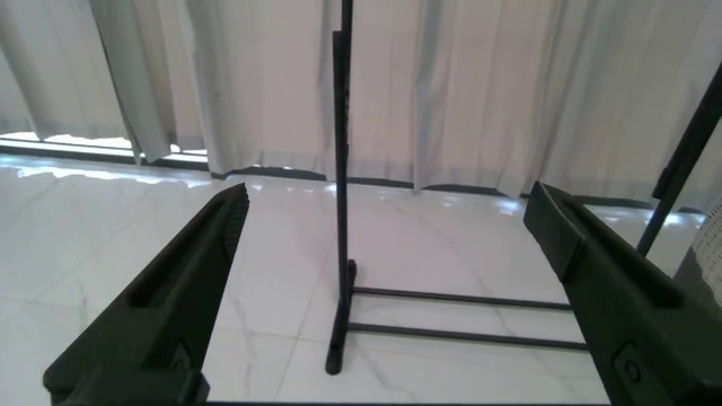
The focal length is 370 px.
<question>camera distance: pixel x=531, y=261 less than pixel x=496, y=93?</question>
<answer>yep</answer>
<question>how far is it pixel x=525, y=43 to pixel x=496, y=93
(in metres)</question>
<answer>It's about 0.20 m.</answer>
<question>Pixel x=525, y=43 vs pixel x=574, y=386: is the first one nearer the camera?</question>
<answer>nope</answer>
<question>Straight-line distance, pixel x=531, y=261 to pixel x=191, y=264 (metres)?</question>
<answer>That's roughly 1.33 m.</answer>
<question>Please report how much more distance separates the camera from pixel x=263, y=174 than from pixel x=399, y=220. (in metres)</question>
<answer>Around 0.29 m, I think.</answer>
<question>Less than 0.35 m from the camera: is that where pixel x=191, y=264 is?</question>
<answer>yep</answer>
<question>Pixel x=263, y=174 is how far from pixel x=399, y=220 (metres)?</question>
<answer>Looks like 0.73 m.</answer>
